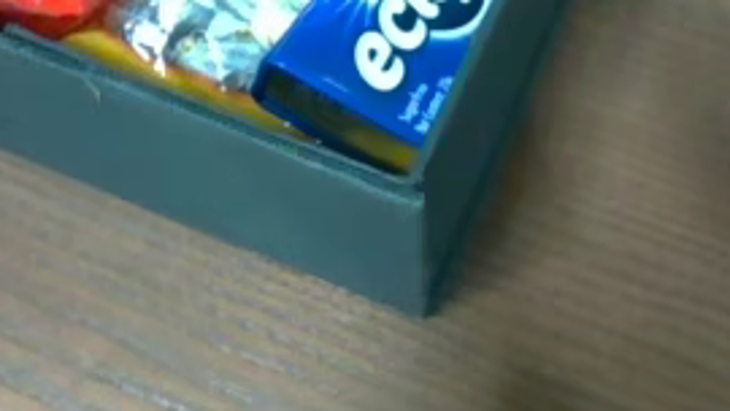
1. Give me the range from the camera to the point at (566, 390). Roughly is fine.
21 centimeters
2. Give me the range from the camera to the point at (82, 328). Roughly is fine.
22 centimeters
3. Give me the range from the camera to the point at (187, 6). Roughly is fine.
22 centimeters
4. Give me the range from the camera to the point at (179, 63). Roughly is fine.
21 centimeters
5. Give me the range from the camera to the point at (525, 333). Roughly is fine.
21 centimeters
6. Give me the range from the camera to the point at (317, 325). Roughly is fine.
22 centimeters
